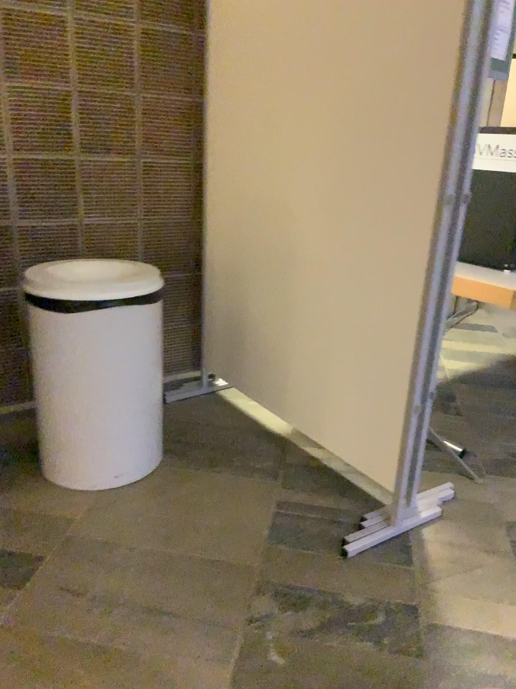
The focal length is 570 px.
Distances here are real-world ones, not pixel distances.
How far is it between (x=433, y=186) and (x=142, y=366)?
3.55 ft

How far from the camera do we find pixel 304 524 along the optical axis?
186 centimetres

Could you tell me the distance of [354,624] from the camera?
1479 millimetres

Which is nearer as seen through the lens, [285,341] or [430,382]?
[430,382]

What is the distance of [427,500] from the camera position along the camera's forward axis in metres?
1.99

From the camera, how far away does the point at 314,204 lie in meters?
1.90

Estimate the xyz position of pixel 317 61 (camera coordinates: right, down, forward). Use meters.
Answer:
(0.19, -0.85, 1.78)

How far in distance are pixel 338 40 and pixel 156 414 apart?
1.35 metres

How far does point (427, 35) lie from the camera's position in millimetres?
1440

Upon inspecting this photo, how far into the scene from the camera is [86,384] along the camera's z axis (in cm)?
186

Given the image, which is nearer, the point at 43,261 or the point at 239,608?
the point at 239,608

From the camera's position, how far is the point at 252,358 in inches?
92.6

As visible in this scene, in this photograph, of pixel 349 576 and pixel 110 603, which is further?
pixel 349 576

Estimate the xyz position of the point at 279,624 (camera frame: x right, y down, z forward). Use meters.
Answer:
(0.06, 0.74, 1.47)

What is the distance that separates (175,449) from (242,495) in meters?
0.40

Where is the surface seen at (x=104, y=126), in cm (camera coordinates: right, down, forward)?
(-61, -84, 230)

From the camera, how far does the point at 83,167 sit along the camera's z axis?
7.55 feet

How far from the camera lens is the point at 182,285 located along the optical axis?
2.74 m

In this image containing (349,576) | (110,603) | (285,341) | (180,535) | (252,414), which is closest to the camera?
(110,603)

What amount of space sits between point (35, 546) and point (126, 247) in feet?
4.26

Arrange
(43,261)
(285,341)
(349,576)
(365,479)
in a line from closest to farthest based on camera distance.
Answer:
1. (349,576)
2. (365,479)
3. (285,341)
4. (43,261)

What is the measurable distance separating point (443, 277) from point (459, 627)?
928mm

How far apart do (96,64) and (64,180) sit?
46 cm
